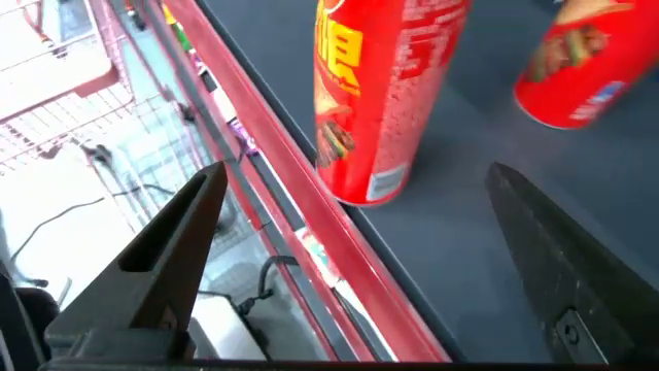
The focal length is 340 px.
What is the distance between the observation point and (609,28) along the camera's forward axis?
202 millimetres

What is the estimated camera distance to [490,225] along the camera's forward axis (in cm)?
22.9

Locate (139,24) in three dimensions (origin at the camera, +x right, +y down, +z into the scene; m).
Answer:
(-0.996, -0.847, 1.770)

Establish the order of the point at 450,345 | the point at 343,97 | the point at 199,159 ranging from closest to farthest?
the point at 343,97 → the point at 450,345 → the point at 199,159

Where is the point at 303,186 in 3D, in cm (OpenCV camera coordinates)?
(-2.0, 0.1, 26.2)

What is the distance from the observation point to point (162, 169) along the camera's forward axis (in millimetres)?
1390

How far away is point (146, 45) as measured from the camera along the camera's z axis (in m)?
1.683

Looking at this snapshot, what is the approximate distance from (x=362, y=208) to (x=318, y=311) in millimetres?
871

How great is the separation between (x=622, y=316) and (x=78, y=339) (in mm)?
103

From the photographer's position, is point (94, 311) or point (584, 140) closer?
point (94, 311)

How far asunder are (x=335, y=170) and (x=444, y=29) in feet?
0.340

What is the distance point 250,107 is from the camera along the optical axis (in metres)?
0.305

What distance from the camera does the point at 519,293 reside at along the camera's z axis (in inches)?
8.19

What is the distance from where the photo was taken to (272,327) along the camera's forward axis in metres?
1.053

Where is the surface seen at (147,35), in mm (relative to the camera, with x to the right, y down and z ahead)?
(-926, -766, 1723)

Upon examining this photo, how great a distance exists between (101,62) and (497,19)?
25.59 inches

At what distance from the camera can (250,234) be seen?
1253mm

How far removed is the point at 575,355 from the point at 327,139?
13.6 centimetres

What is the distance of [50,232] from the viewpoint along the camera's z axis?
132.6 centimetres

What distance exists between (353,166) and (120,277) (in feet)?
0.443

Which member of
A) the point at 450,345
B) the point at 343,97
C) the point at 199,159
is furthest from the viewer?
the point at 199,159

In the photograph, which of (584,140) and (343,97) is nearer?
(343,97)

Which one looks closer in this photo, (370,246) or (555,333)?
(555,333)
